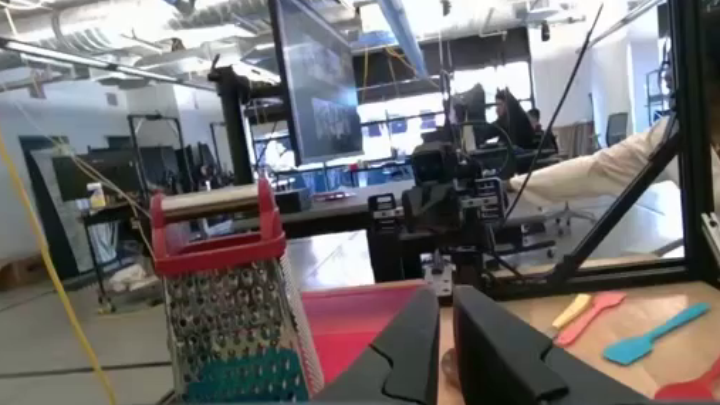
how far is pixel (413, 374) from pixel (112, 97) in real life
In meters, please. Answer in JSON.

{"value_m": 6.14}

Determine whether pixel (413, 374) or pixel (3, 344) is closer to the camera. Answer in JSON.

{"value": "pixel (413, 374)"}

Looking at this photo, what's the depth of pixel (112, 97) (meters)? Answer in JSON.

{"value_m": 5.41}

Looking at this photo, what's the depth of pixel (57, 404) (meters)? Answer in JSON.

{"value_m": 2.54}

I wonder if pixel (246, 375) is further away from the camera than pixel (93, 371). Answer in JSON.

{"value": false}

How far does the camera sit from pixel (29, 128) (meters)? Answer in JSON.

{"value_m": 5.07}

